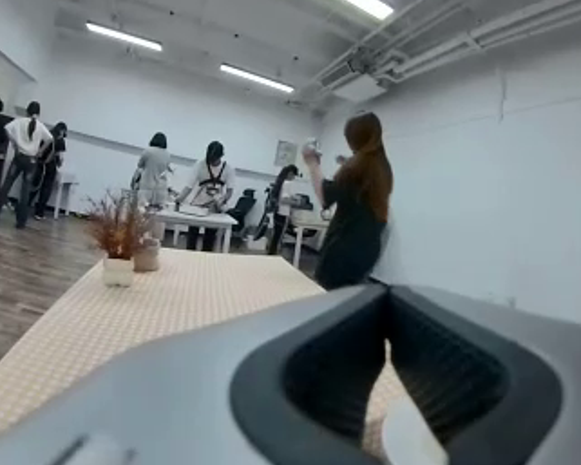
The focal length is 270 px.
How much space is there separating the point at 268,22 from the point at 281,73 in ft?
4.30

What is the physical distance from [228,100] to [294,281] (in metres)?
4.86

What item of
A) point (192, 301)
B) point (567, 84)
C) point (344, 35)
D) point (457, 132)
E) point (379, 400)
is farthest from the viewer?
point (344, 35)

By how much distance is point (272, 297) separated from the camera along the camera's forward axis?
3.142 feet

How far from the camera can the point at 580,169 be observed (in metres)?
1.30

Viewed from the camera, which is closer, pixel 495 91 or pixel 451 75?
pixel 495 91

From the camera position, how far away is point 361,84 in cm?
336.0

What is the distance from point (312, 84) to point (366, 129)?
360.1cm

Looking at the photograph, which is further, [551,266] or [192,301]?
[551,266]

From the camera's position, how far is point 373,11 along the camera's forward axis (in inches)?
68.74

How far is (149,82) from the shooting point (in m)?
4.54

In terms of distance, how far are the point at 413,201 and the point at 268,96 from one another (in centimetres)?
377.5

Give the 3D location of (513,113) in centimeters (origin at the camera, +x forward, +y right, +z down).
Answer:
(179.4, 203.9, -102.6)

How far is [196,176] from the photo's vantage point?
334.5cm

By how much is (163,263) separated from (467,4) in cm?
323.6

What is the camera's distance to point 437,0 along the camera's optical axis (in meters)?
1.94

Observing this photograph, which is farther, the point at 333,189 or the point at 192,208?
the point at 192,208

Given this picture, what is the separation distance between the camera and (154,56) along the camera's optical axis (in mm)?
4301

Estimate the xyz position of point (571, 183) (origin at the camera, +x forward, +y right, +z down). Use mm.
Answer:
(1385, 2128, -229)

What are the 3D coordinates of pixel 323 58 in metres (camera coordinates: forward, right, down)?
(3.800, 0.390, -2.754)

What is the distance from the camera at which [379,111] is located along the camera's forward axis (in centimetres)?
379.9

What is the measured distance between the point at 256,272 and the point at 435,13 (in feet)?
9.64

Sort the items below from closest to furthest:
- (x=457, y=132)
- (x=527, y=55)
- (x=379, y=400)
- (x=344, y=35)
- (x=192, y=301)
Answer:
(x=379, y=400)
(x=192, y=301)
(x=527, y=55)
(x=457, y=132)
(x=344, y=35)
